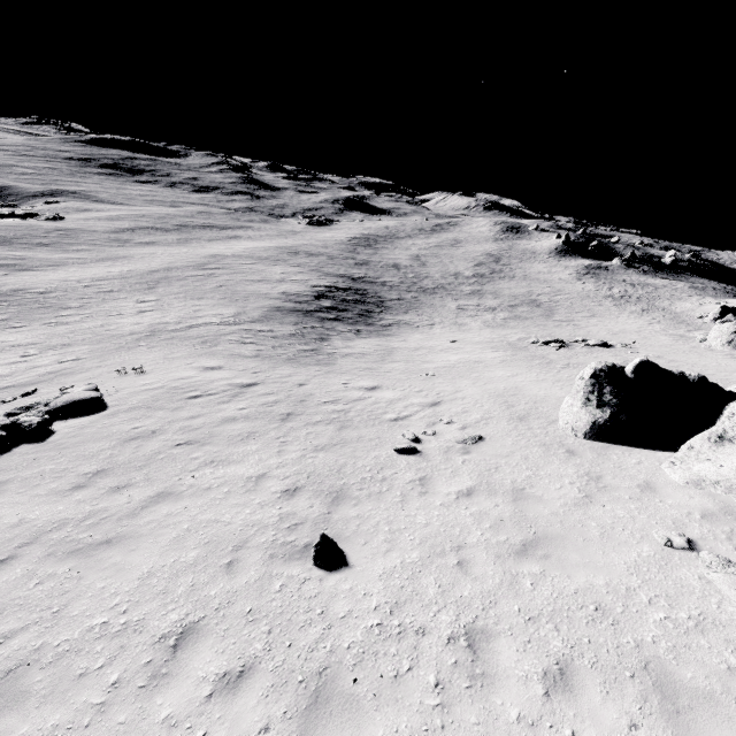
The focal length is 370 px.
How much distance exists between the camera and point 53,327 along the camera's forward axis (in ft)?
84.9

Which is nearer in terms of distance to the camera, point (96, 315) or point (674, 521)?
point (674, 521)

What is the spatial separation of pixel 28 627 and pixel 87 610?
2.46 feet

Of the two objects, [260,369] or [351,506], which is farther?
[260,369]

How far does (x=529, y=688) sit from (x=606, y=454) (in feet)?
24.6

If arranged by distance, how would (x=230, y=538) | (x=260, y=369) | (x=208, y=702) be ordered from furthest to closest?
(x=260, y=369) > (x=230, y=538) > (x=208, y=702)

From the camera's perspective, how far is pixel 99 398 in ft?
45.0

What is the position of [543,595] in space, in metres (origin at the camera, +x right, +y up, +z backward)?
(2.82, -3.65, -5.92)

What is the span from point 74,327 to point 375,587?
29.3m

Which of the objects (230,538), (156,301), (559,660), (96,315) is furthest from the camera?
(156,301)

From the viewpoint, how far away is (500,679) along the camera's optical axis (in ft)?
15.6

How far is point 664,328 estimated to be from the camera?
4059 centimetres

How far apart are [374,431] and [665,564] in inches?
310

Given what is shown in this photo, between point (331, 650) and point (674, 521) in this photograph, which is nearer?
point (331, 650)

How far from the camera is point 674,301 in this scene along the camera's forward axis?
54.4 m

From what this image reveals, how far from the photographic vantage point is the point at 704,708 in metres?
4.29

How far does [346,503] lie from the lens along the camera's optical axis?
8.50 metres

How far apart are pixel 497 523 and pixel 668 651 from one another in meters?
3.11

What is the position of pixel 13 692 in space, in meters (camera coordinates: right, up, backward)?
(-4.54, -4.16, -4.71)

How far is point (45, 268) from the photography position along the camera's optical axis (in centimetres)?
4328

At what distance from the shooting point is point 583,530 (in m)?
7.32

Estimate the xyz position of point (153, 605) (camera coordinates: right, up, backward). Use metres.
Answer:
(-3.43, -3.80, -5.89)

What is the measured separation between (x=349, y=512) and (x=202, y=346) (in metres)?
16.6
